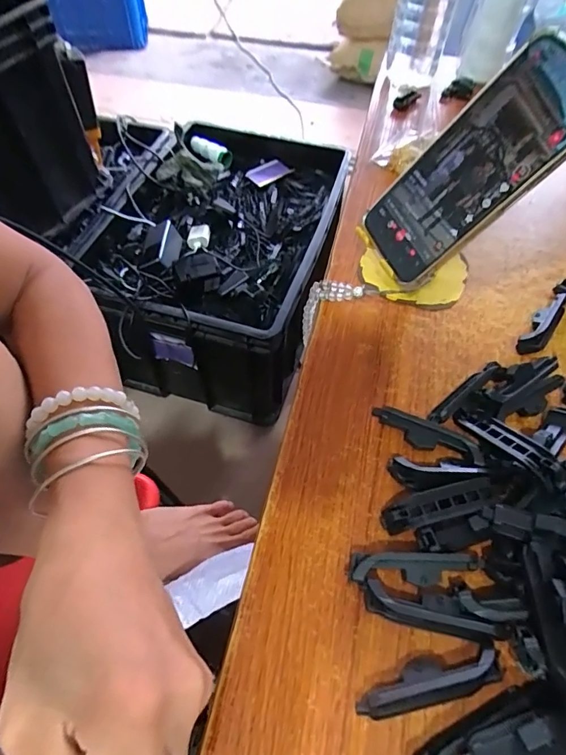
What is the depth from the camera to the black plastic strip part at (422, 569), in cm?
25.3
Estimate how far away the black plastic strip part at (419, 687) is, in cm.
22.4
